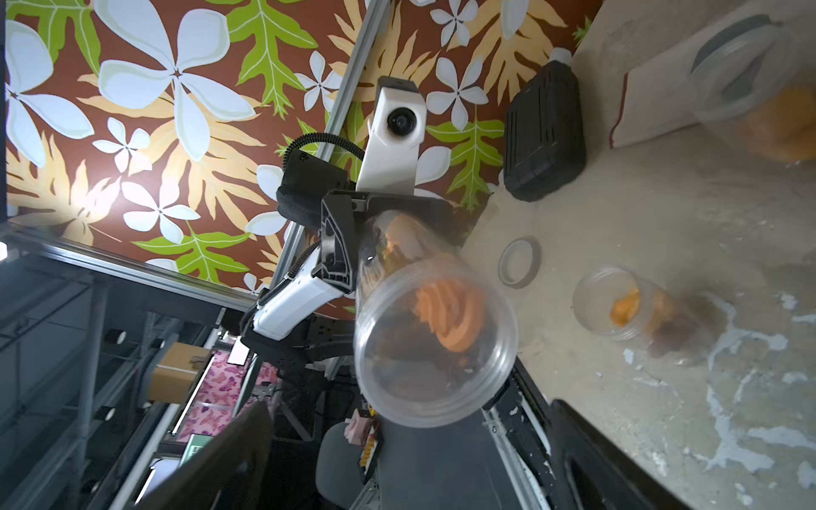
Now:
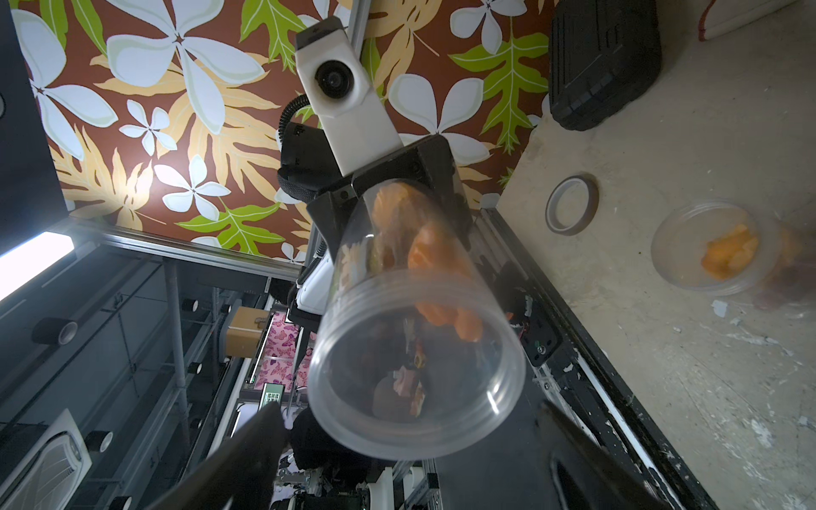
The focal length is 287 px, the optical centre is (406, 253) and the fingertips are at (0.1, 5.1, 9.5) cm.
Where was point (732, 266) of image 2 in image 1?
[628, 317]
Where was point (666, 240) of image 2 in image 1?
[584, 295]
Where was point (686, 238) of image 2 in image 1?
[598, 295]
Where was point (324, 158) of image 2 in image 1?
[322, 185]
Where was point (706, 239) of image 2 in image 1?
[613, 296]
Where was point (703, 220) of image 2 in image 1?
[610, 282]
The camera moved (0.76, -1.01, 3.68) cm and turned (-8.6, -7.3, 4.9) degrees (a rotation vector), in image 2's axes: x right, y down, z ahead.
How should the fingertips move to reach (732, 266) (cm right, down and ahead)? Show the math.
Same point in image 1: (628, 317)
Lens distortion: small
With the camera's turn undone = (628, 317) rotated by (8.6, 7.3, -4.9) degrees = (692, 255)
Disparity in x = 692 - 732 = -40 px
Pixels from centre = 692 - 406 = 286 px
Depth = (focal length × move right - pixels from centre × move ahead) / disparity = (287 × 0.76 - 286 × 3.68) / (-40) = (218.12 - 1052.48) / (-40) = -834.36 / (-40) = 20.9 cm
Right of the camera ≈ 23.9 cm
Down from the camera ≈ 0.9 cm
Offset = (right, down, depth) - fingertips = (23.9, 0.9, 20.9) - (0.1, 5.1, 9.5) = (23.8, -4.2, 11.4) cm
Is that point where the fingertips would close? no
